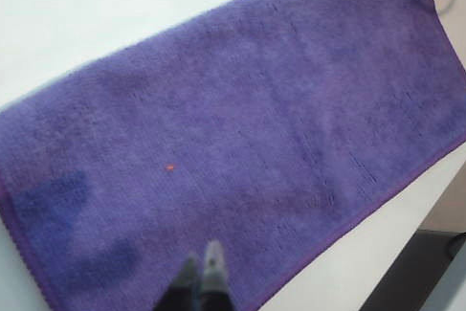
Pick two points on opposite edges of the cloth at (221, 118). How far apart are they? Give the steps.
True size ~ 14.9 cm
Edge pixels: (180, 25), (291, 276)
Size in pixels = sqrt((291 - 180)**2 + (276 - 25)**2) = 274 px
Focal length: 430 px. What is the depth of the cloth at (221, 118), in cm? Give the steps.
Depth = focal length * true size / size in pixels = 430 * 14.9 / 274 = 23.4 cm
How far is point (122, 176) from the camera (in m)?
0.196
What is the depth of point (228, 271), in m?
0.219
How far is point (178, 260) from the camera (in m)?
0.205
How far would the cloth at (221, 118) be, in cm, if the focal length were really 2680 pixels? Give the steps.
Depth = focal length * true size / size in pixels = 2680 * 14.9 / 274 = 145.7 cm
